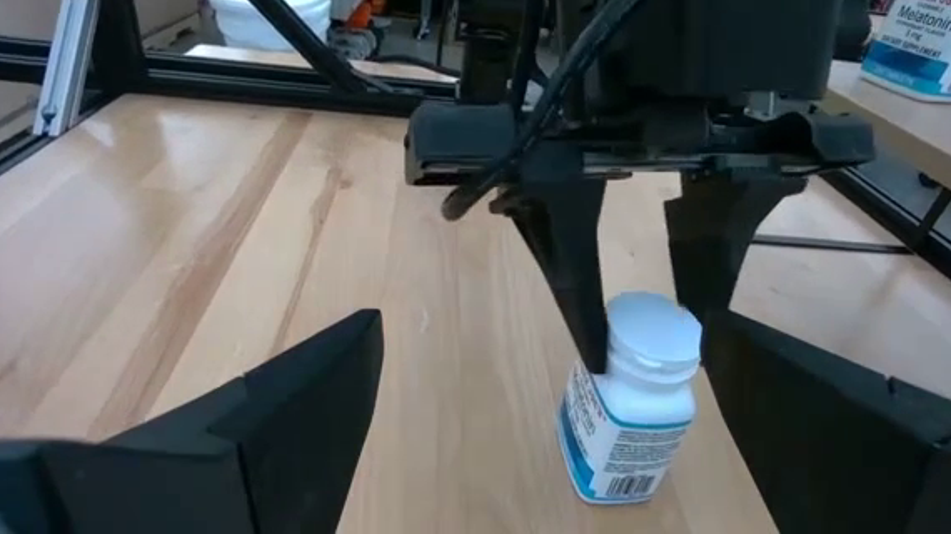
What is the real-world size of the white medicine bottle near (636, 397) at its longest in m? 0.090 m
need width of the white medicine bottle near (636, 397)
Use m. 0.048 m
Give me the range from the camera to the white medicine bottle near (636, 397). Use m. 0.198 m
